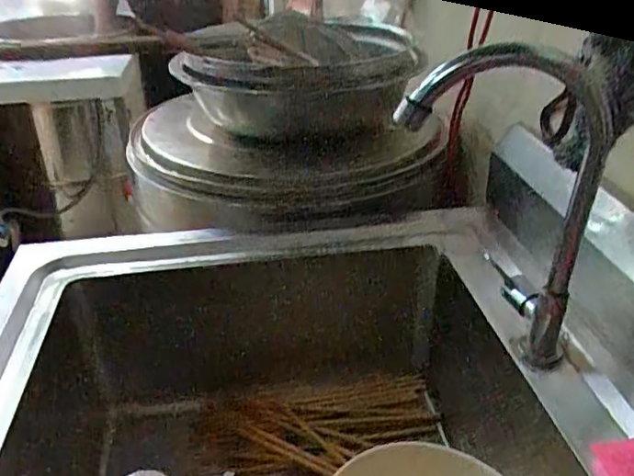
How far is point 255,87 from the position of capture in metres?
0.86

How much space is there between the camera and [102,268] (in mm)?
723

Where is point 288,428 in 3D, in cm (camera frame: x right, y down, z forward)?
(-3.7, 25.2, 77.9)

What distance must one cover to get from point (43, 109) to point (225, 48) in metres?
1.14

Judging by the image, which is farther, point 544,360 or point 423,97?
point 544,360

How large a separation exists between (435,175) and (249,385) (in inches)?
17.77

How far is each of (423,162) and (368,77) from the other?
0.17 meters

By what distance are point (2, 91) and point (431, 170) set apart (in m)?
1.30

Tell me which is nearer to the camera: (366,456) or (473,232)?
(366,456)

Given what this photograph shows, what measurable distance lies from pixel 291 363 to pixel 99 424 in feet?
0.83

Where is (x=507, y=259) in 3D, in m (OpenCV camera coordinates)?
(0.241, 0.027, 0.746)

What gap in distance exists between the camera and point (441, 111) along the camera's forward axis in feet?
2.88

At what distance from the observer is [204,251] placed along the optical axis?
757 millimetres

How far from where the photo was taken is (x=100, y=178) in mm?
1911

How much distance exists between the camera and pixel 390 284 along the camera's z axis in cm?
76.9

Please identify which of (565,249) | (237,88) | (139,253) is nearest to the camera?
(565,249)

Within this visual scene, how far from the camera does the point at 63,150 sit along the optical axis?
182.5 centimetres

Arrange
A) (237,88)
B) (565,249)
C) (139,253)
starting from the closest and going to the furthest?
(565,249), (139,253), (237,88)

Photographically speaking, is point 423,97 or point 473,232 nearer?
point 423,97

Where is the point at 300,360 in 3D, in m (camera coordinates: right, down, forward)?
(-0.022, 0.167, 0.803)

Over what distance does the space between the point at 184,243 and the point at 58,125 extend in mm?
1276

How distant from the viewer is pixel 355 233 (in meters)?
0.80

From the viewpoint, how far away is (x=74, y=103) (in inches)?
65.08
